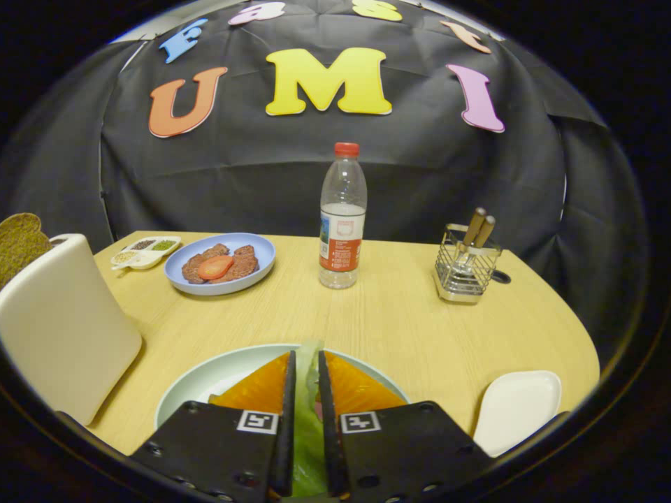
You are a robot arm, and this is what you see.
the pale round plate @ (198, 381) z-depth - 136 millimeters
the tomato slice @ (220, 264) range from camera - 347 millimeters
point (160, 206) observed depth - 586 millimeters
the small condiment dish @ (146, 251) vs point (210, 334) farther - the small condiment dish @ (146, 251)
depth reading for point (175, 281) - 278 millimeters
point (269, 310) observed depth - 289 millimeters
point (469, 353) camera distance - 203 millimeters
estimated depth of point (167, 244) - 431 millimeters
